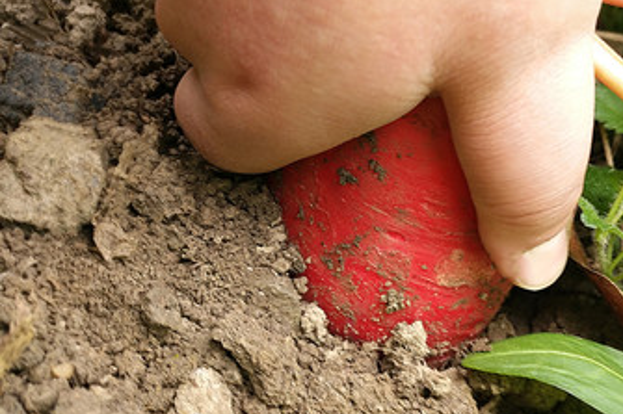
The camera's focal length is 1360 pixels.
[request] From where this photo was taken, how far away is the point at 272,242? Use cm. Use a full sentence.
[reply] The distance from the camera to the point at 272,242 is 25.3 centimetres.
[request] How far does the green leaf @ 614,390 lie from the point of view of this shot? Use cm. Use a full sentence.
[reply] Seen from the camera, the green leaf @ 614,390 lies at a depth of 24.1 centimetres.
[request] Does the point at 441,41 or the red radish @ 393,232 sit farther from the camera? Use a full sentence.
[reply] Of the point at 441,41 and the red radish @ 393,232, the one with the larger depth is the red radish @ 393,232.
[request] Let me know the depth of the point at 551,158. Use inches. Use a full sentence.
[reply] The point at 551,158 appears at a camera distance of 9.0 inches.
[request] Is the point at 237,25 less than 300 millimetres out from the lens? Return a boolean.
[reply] true
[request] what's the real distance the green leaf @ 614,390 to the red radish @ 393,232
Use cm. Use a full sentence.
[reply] The red radish @ 393,232 lies at a distance from the green leaf @ 614,390 of about 4.9 centimetres.
